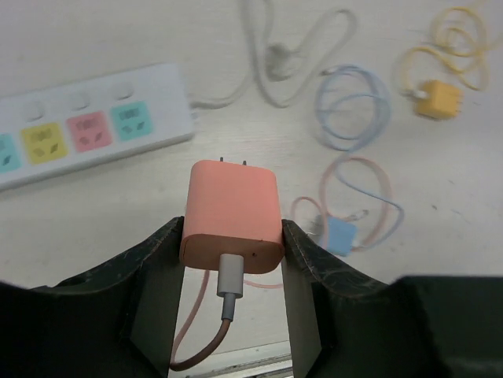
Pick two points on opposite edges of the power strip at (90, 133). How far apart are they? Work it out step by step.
True size ~ 8.0 cm
Opposite edges: (79, 83), (98, 164)
Size in the image = sqrt((98 - 79)**2 + (164 - 83)**2) = 83 px
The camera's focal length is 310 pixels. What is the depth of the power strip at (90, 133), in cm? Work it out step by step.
Depth = focal length * true size / size in the image = 310 * 8.0 / 83 = 29.9 cm
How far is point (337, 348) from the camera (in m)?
0.061
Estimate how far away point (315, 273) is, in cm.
8.2
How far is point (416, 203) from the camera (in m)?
0.430
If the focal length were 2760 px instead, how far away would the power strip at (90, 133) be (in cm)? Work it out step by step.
Depth = focal length * true size / size in the image = 2760 * 8.0 / 83 = 266.0 cm
